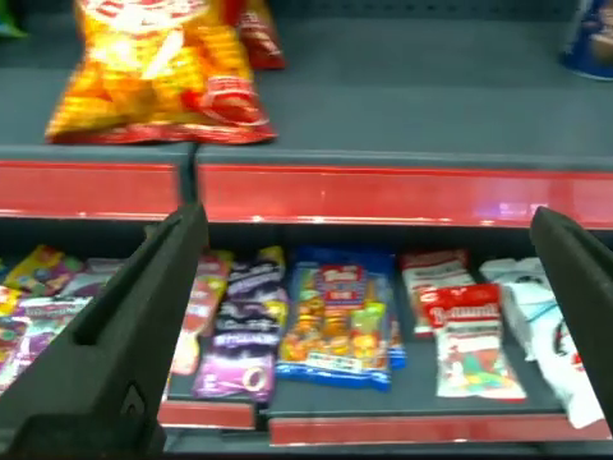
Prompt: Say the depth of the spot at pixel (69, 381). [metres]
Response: ~0.073 m

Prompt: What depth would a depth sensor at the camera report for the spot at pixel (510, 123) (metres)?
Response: ~0.320 m

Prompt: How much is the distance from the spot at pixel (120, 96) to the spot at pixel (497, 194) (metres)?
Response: ~0.261 m

